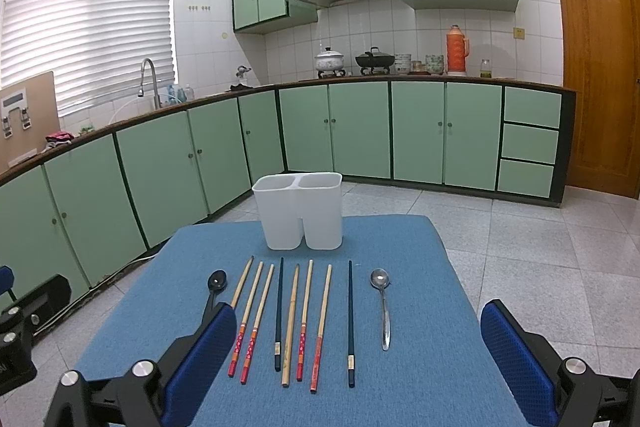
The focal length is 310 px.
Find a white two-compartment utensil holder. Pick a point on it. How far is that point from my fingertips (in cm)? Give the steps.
Where the fingertips would meet: at (361, 300), depth ≈ 12.9 cm
White two-compartment utensil holder: at (296, 206), depth ≈ 50.6 cm
Forward = object depth - fingertip depth = 50.6 - 12.9 = 37.7 cm
Right of the fingertips ≈ -10.6 cm
Down from the fingertips ≈ -5.3 cm
Total distance = sqrt(forward^2 + right^2 + down^2) = sqrt(37.7^2 + (-10.6)^2 + (-5.3)^2) = 39.5 cm
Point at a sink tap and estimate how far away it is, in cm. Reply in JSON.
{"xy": [142, 78], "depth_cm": 138.3}
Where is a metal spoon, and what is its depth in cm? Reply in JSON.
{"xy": [378, 280], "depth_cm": 44.3}
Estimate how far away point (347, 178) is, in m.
2.31
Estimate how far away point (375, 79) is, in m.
1.87
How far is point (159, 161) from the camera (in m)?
1.40
